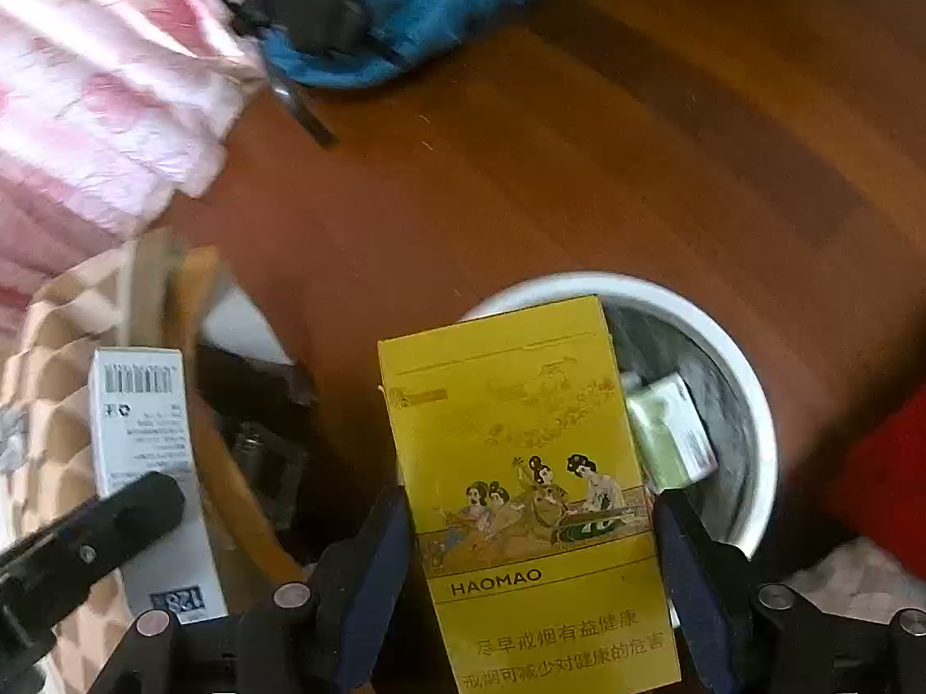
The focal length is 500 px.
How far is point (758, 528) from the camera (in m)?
0.275
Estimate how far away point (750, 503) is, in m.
0.282
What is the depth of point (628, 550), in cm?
11.4
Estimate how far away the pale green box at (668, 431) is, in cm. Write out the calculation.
True size ≈ 8.9 cm
Edges: (652, 383), (687, 486)
Size in the image = √((687 - 652)² + (486 - 383)²) = 109 px
Distance from the camera = focal length × true size / size in the image = 500 × 8.9 / 109 = 40.8 cm
